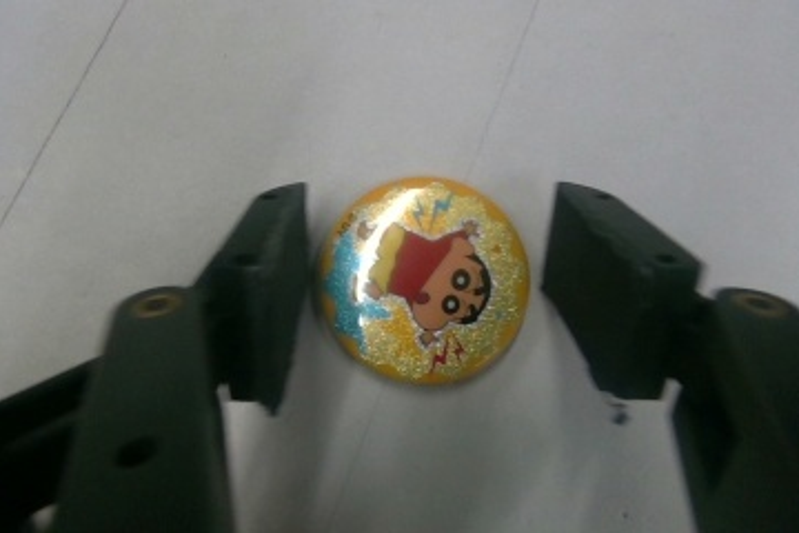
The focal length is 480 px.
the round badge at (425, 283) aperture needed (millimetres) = 43
